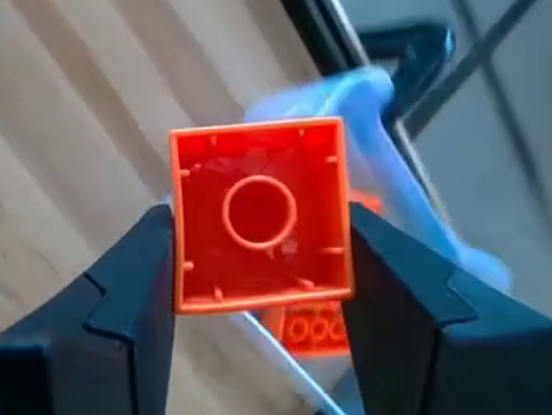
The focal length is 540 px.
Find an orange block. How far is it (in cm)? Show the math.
Position in the image: (260, 171)
Opposite edges: (253, 125), (265, 306)
Size in pixels = √((265 − 253)² + (306 − 125)²) = 181 px
True size ≈ 3.1 cm
Distance = focal length × true size ÷ size in pixels = 540 × 3.1 ÷ 181 = 9.2 cm
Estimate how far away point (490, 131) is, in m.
1.78
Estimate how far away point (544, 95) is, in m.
1.96
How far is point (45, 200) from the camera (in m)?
0.27
